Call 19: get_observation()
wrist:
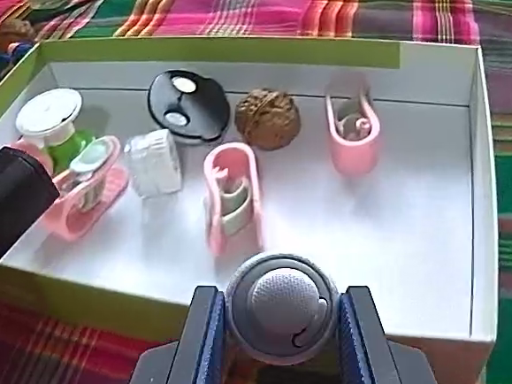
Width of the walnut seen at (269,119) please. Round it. around 0.03 m
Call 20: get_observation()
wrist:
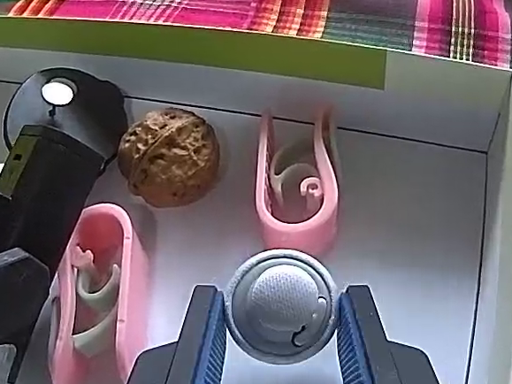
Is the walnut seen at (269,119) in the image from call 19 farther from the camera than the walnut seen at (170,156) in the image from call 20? yes
